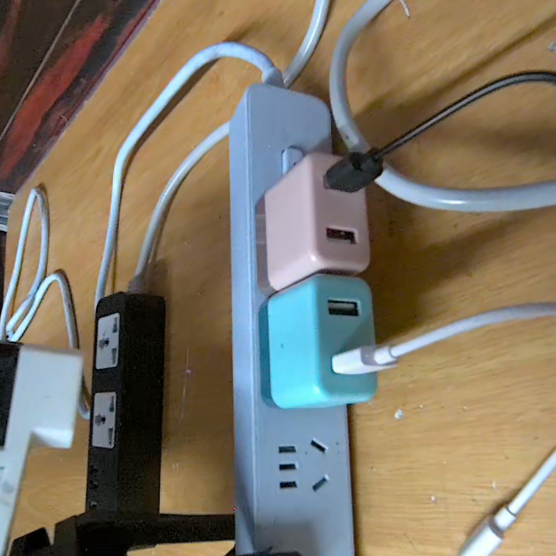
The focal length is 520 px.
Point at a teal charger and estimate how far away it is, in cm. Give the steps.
Position in the image: (319, 315)
Endpoints: (268, 343), (374, 337)
Span in pixels = √((374 − 268)² + (343 − 337)²) = 106 px
True span ≈ 3.8 cm
Depth = focal length × true span / span in pixels = 520 × 3.8 / 106 = 18.6 cm
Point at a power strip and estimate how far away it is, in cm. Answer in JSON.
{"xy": [293, 467], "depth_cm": 20.9}
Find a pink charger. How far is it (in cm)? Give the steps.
Position in the image: (314, 218)
Endpoints: (311, 154), (318, 272)
Span in pixels = √((318 − 311)² + (272 − 154)²) = 118 px
True span ≈ 4.0 cm
Depth = focal length × true span / span in pixels = 520 × 4.0 / 118 = 17.6 cm
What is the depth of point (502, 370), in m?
0.179
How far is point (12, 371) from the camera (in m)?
0.164
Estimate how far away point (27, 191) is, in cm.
66.2
